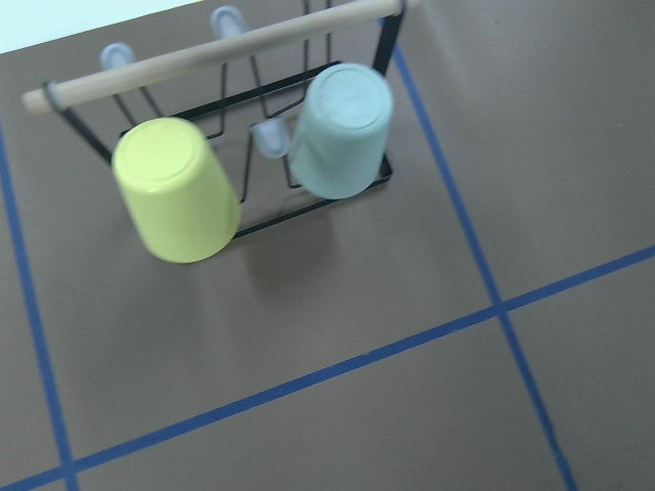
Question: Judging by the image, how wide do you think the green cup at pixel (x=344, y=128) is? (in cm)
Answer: I'd say 6.5 cm.

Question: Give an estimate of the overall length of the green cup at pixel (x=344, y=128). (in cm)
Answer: Roughly 10.5 cm at its longest.

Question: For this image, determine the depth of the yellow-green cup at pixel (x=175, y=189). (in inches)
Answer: Somewhere near 11.6 in.

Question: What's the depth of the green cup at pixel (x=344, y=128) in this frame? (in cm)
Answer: Close to 30.8 cm.

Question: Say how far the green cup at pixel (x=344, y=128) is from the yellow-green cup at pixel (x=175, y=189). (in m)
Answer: Roughly 0.114 m in a straight line.

